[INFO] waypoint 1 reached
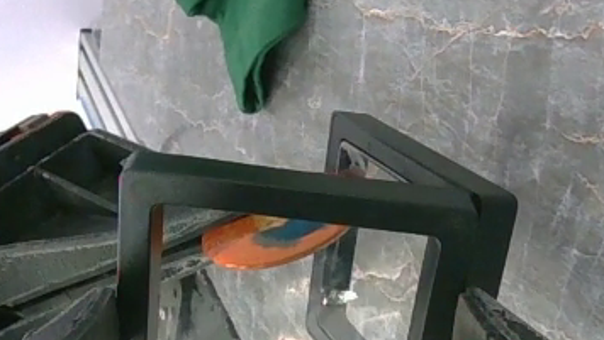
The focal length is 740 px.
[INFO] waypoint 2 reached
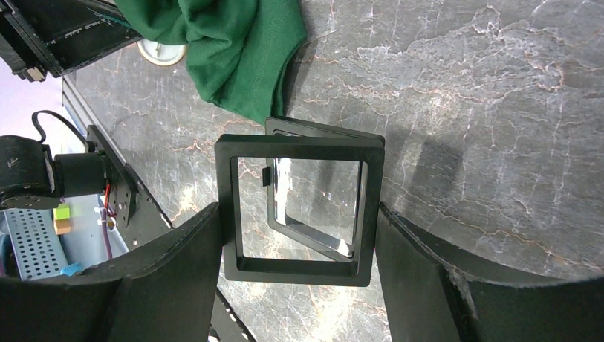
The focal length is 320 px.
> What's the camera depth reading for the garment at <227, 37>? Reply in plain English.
In camera coordinates, the garment at <227, 37> has a depth of 21.2 cm.
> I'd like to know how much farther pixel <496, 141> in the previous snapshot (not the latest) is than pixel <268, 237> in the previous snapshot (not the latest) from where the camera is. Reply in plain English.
Subtracting the depth of pixel <268, 237> in the previous snapshot (not the latest) from that of pixel <496, 141> in the previous snapshot (not the latest) gives 5.2 cm.
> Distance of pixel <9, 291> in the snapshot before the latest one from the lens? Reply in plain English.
Along the camera's viewing axis, pixel <9, 291> in the snapshot before the latest one is 19.7 cm out.
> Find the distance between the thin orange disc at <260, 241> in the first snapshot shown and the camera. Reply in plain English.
The range from the camera to the thin orange disc at <260, 241> in the first snapshot shown is 16.2 cm.
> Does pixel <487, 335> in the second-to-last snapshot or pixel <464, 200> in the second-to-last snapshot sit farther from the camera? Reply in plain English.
When pixel <487, 335> in the second-to-last snapshot and pixel <464, 200> in the second-to-last snapshot are compared by camera distance, the farther is pixel <464, 200> in the second-to-last snapshot.
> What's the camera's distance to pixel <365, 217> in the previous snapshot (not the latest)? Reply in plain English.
Looking through the camera, pixel <365, 217> in the previous snapshot (not the latest) is about 13.9 cm away.
